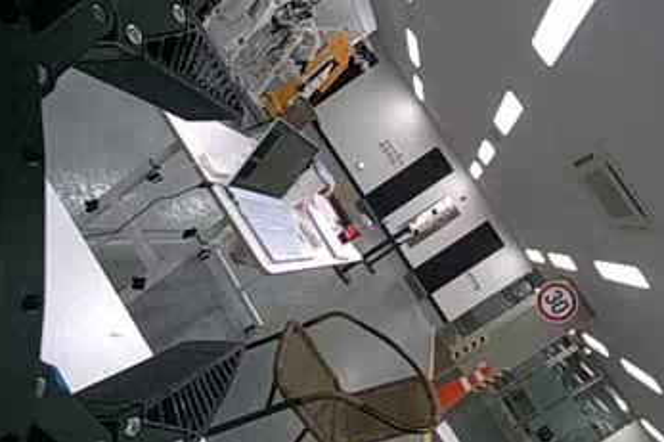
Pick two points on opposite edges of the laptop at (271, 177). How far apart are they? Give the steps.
Real span ≈ 36.0 cm
Edges: (270, 259), (273, 125)
Apparent span = √((273 - 270)² + (259 - 125)²) = 134 px
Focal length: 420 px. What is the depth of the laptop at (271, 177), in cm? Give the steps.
Depth = focal length · real span / apparent span = 420 · 36.0 / 134 = 112.8 cm
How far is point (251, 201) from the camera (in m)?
1.188
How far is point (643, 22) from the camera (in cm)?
233.0
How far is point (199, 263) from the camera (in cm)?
215.7
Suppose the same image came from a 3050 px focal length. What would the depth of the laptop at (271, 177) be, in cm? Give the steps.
Depth = focal length · real span / apparent span = 3050 · 36.0 / 134 = 819.4 cm
